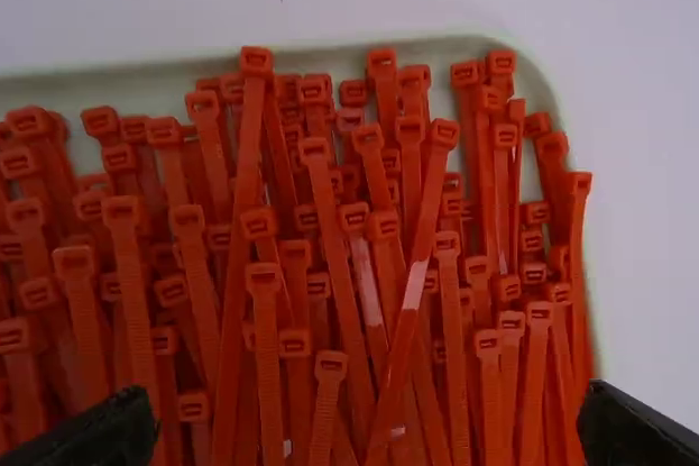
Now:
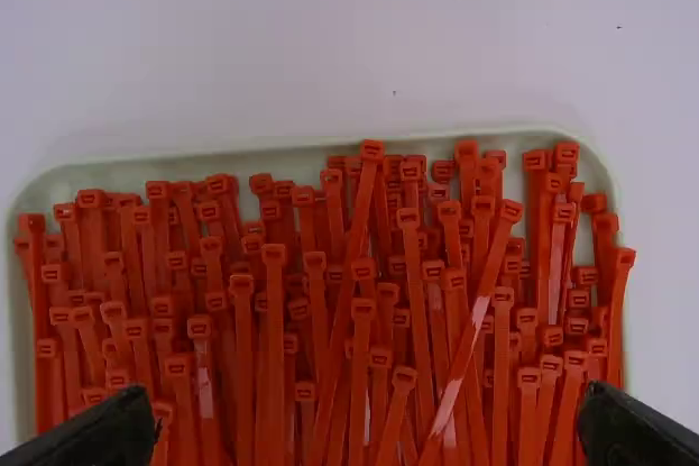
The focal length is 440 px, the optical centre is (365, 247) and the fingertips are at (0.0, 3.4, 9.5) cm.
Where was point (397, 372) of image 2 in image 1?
[321, 359]
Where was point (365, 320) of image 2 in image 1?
[268, 293]
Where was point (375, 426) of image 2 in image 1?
[297, 435]
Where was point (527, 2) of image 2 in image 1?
out of view
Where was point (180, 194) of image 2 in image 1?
out of view
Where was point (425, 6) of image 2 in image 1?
out of view
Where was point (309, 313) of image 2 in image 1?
[186, 294]
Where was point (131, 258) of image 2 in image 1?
out of view
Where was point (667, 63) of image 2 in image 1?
out of view
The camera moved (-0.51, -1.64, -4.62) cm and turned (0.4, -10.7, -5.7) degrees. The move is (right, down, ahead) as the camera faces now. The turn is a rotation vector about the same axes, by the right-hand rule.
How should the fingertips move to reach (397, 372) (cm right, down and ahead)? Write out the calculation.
In image 1: (321, 359)
Lens distortion: small
With the camera's turn undone = (321, 359) rotated by (-0.4, 10.7, 5.7) degrees = (392, 361)
Parallax in y = 361 - 372 = -11 px
Pixels from centre = 361 - 247 = 114 px
Depth = (focal length · move down - pixels from centre · move ahead) / parallax = (440 · (-1.64) - 114 · (-4.62)) / (-11) = (-721.6 - (-526.68)) / (-11) = -194.92 / (-11) = 17.7 cm
Right of the camera = (x - centre x) · depth / focal length = (397 - 365) · 17.7 / 440 = 1.3 cm
Down from the camera = (y - centre y) · depth / focal length = (372 - 247) · 17.7 / 440 = 5.0 cm
From the fingertips = (right, down, depth) - fingertips = (1.3, 5.0, 17.7) - (0.0, 3.4, 9.5) = (1.3, 1.6, 8.2) cm
Is that point where the fingertips would close? no
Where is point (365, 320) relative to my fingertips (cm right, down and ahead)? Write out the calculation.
In image 1: (268, 293)
Lens distortion: small
With the camera's turn undone = (268, 293) rotated by (-0.4, 10.7, 5.7) degrees = (347, 289)
Parallax in y = 289 - 320 = -31 px
Pixels from centre = 289 - 247 = 42 px
Depth = (focal length · move down - pixels from centre · move ahead) / parallax = (440 · (-1.64) - 42 · (-4.62)) / (-31) = (-721.6 - (-194.04)) / (-31) = -527.56 / (-31) = 17.0 cm
Right of the camera = (x - centre x) · depth / focal length = (365 - 365) · 17.0 / 440 = 0.0 cm
Down from the camera = (y - centre y) · depth / focal length = (320 - 247) · 17.0 / 440 = 2.8 cm
From the fingertips = (right, down, depth) - fingertips = (0.0, 2.8, 17.0) - (0.0, 3.4, 9.5) = (0.0, -0.6, 7.5) cm
Is that point where the fingertips would close? no
